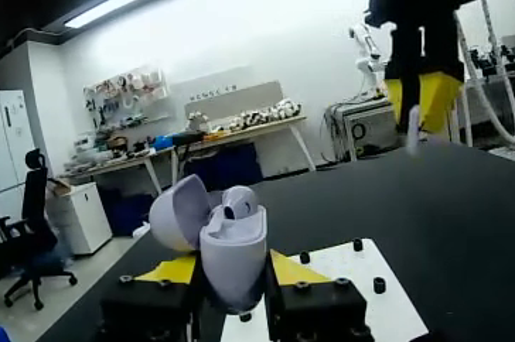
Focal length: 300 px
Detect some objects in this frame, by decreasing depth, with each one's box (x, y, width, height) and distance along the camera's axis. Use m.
white workbench: [69, 148, 102, 47]; 2.812 m
white workbench: [170, 116, 146, 68]; 2.688 m
white cabinet: [47, 184, 65, 70]; 2.325 m
white wireless earbud: [222, 187, 37, 32]; 0.119 m

